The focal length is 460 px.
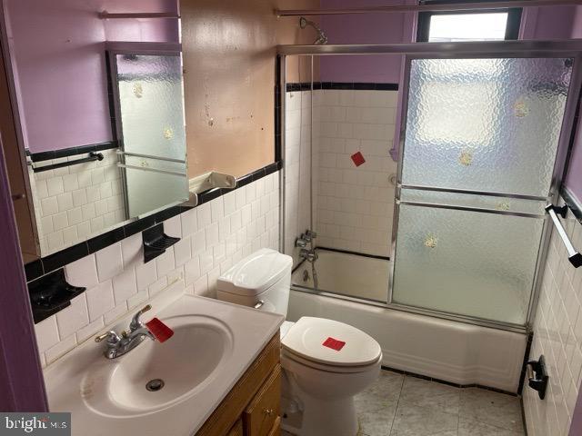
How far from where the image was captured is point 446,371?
2.53 metres

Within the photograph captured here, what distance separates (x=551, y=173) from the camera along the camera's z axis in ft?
7.09

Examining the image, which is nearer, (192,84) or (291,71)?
(192,84)

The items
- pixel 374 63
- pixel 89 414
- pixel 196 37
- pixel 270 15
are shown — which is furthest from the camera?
pixel 374 63

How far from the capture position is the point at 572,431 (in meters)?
1.19

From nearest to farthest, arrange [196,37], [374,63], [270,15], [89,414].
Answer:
[89,414]
[196,37]
[270,15]
[374,63]

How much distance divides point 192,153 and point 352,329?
112 cm

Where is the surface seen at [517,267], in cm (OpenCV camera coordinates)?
(118, 26, 237)

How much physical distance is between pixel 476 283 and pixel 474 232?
0.30 m

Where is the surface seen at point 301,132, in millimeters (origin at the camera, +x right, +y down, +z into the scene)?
(69, -564, 3000)

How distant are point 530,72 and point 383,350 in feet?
5.38

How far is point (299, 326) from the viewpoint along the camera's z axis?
7.33 ft

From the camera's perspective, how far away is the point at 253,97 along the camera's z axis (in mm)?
2311

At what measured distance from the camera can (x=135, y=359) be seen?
1505 millimetres

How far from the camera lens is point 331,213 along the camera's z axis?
347 centimetres

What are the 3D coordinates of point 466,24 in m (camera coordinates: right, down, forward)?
(1.13, -1.24, 2.92)

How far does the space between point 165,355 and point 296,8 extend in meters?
2.08

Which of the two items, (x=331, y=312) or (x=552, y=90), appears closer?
(x=552, y=90)

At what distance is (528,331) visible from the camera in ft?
7.79

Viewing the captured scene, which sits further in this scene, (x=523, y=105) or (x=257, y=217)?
(x=257, y=217)

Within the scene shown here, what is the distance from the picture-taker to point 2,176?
1.54ft

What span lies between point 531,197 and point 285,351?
4.59 ft

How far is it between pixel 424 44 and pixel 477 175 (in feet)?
2.27
